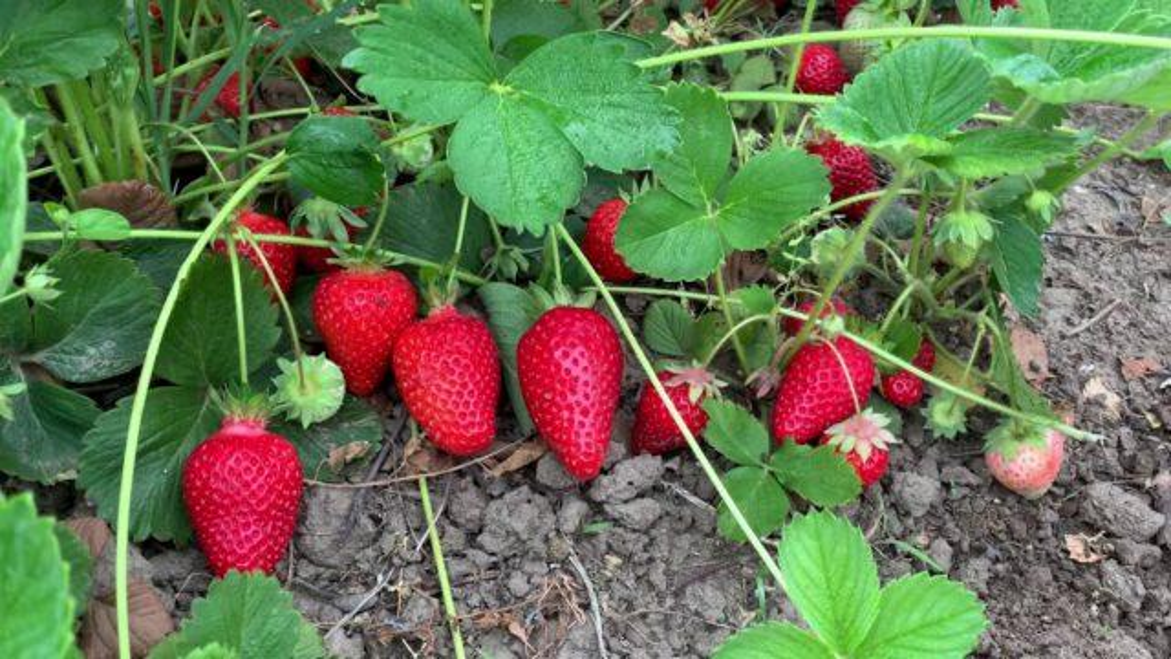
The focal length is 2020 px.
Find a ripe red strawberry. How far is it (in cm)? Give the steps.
Location: (571, 385)
Endpoints: (564, 306), (582, 480)
Size in the image = √((582 - 564)² + (480 - 306)²) = 175 px
Actual size ≈ 5.0 cm
Depth = focal length · actual size / size in the image = 2020 · 5.0 / 175 = 57.7 cm
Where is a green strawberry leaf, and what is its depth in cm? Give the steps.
Location: (723, 226)
Endpoints: (623, 257), (826, 172)
Size in the image = √((826 - 623)² + (257 - 172)²) = 220 px
Actual size ≈ 6.2 cm
Depth = focal length · actual size / size in the image = 2020 · 6.2 / 220 = 56.9 cm
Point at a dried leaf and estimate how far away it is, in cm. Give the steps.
Location: (132, 204)
Endpoints: (81, 191), (174, 215)
Size in the image = √((174 - 81)² + (215 - 191)²) = 96 px
Actual size ≈ 2.8 cm
Depth = focal length · actual size / size in the image = 2020 · 2.8 / 96 = 58.9 cm
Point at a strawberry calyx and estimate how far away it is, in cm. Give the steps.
Location: (862, 434)
Endpoints: (827, 438), (891, 432)
Size in the image = √((891 - 827)² + (438 - 432)²) = 64 px
Actual size ≈ 1.9 cm
Depth = focal length · actual size / size in the image = 2020 · 1.9 / 64 = 60.0 cm
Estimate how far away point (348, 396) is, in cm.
59.5
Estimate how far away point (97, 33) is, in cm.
53.6
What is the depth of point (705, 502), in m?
0.59
